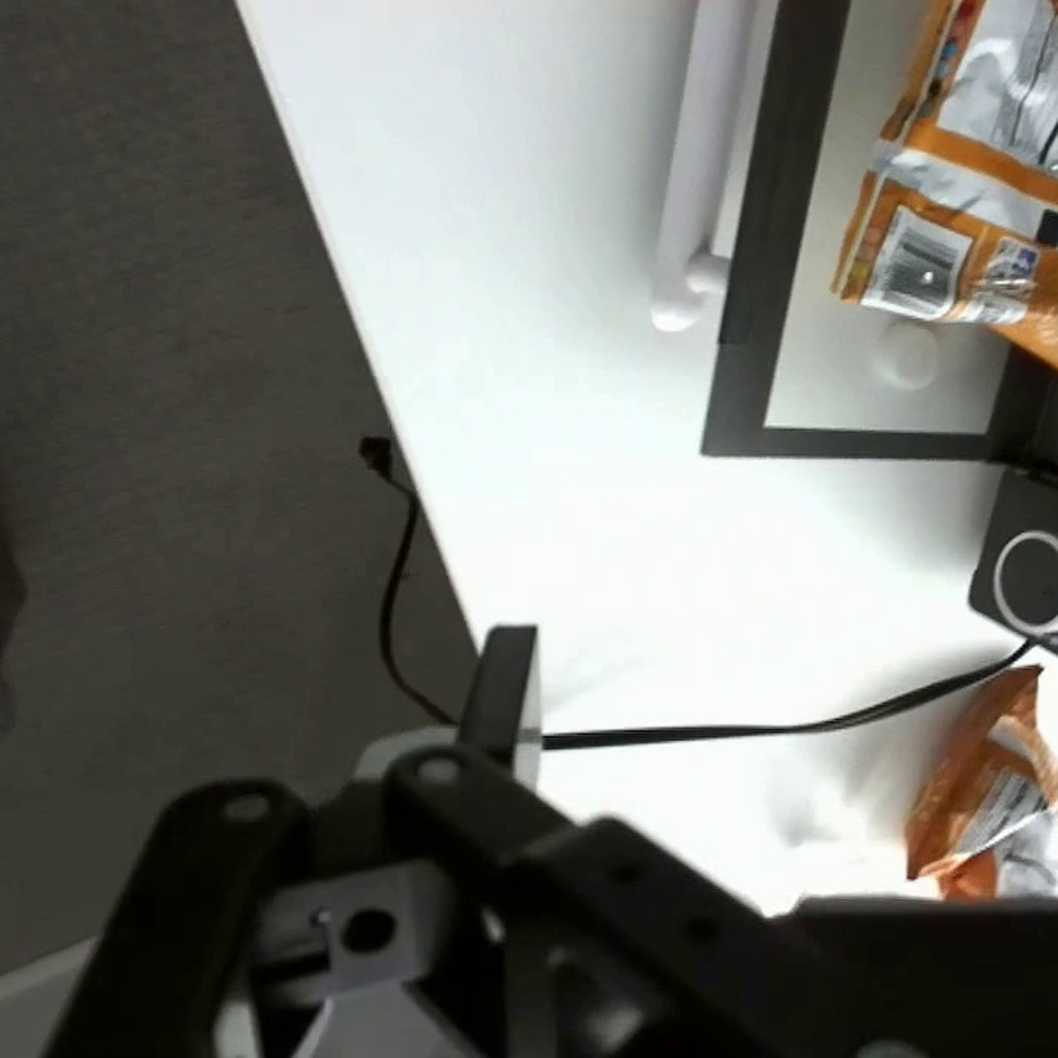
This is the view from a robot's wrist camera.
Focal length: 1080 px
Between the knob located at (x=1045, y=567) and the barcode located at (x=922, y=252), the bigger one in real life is the knob.
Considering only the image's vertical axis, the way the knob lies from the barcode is down.
